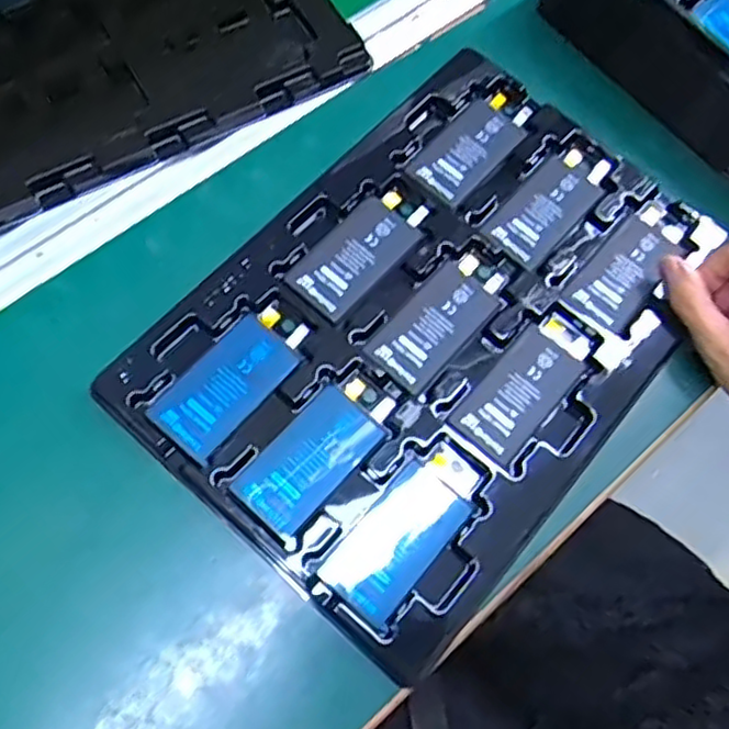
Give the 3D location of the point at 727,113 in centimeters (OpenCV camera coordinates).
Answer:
(22.3, -15.4, 46.0)

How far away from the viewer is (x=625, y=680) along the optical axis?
46.7cm

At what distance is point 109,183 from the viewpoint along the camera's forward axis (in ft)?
1.47

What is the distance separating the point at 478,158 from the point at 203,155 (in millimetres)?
171

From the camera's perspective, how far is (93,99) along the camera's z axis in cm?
47.0

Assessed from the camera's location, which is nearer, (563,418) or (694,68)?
(563,418)

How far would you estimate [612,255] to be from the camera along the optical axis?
457 mm

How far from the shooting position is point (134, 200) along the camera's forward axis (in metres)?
0.45

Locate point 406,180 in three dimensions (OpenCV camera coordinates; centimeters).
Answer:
(2.6, -11.4, 46.4)

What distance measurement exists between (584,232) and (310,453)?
0.718ft

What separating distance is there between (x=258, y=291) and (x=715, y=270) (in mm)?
260

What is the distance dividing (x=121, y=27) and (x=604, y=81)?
0.32m

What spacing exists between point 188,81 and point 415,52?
0.15m

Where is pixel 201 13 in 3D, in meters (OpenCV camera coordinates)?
(-0.109, -0.235, 0.498)

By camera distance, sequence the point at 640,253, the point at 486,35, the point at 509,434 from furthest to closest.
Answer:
the point at 486,35 → the point at 640,253 → the point at 509,434

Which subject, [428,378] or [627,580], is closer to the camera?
[428,378]

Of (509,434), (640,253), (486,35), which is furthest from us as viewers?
(486,35)

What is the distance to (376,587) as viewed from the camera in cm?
38.1

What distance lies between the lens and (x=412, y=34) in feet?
1.69

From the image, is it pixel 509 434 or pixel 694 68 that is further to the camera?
pixel 694 68

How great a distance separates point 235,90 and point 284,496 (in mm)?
258

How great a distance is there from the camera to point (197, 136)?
18.16 inches

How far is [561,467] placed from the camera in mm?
406
